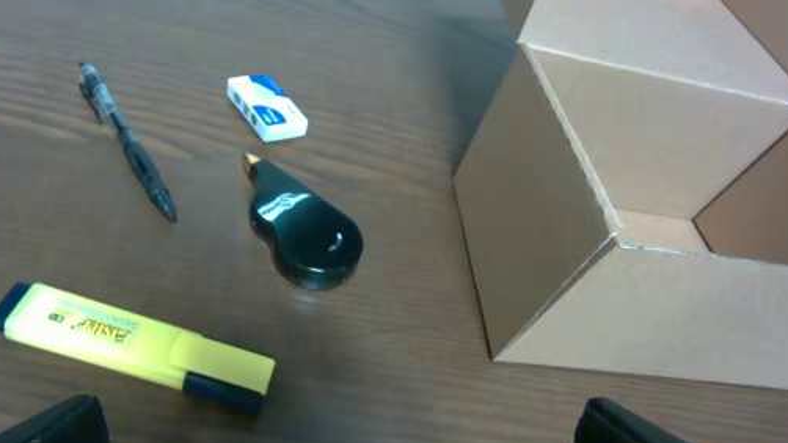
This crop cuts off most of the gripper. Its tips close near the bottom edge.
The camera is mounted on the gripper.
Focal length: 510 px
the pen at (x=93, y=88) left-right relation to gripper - left
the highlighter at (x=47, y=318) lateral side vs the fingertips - left
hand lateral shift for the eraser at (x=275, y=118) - 4 cm to the left
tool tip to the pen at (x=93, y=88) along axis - 25 cm
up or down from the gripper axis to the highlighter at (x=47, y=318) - down
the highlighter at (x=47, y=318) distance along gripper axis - 10 cm
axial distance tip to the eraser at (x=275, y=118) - 25 cm
